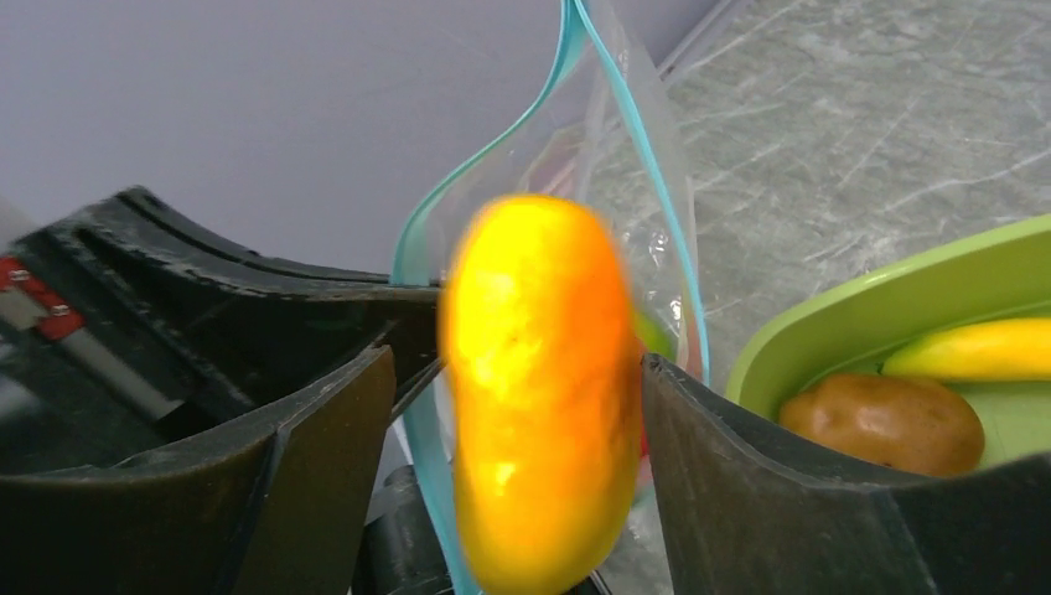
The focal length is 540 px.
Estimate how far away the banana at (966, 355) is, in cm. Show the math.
Physical size ≈ 2.8 cm
Edges: (966, 326), (967, 381)
Size in pixels = sqrt((967 - 966)^2 + (381 - 326)^2) = 55 px
Distance = focal length * physical size / size in pixels = 540 * 2.8 / 55 = 27.5 cm
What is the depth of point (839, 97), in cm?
40.4
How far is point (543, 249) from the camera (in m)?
0.13
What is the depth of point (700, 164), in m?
0.45
